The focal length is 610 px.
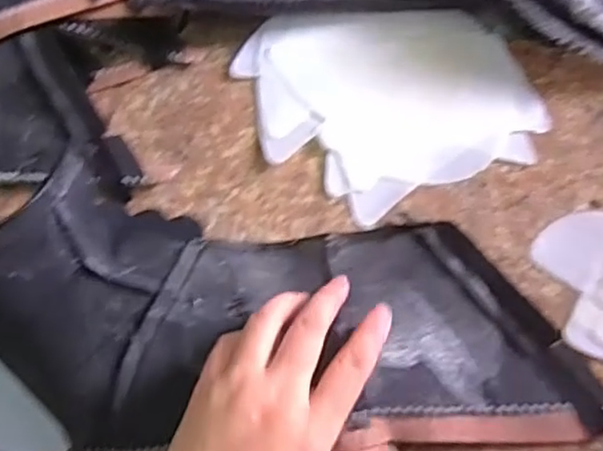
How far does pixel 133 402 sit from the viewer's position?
0.360m

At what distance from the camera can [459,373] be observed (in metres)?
0.355

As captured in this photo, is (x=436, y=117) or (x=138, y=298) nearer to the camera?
(x=138, y=298)

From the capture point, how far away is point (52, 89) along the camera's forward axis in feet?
1.329

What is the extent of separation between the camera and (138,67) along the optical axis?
435 millimetres

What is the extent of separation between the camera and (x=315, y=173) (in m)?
0.405

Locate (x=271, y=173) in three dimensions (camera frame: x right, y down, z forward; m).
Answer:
(-0.020, -0.036, 0.405)

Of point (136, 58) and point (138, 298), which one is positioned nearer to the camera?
point (138, 298)

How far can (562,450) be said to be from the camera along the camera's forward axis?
35.2 centimetres

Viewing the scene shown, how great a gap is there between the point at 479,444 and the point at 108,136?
0.972ft

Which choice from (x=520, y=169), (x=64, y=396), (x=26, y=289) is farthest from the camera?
(x=520, y=169)

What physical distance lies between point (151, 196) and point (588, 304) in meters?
0.279

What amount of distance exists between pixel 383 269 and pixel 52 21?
0.286 metres

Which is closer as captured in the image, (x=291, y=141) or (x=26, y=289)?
(x=26, y=289)

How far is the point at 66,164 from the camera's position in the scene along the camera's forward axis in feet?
1.084

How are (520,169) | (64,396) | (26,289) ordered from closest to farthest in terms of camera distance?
(26,289) < (64,396) < (520,169)

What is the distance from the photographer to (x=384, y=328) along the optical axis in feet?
1.091

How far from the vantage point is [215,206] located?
40.0 cm

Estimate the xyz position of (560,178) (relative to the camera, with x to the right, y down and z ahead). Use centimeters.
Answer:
(17.1, -3.2, 40.4)

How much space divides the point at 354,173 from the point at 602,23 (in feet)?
0.630

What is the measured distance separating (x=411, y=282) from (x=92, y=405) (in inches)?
7.83

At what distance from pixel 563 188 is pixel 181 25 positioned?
0.975ft

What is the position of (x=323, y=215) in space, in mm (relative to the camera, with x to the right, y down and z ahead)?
(14, -8, 397)
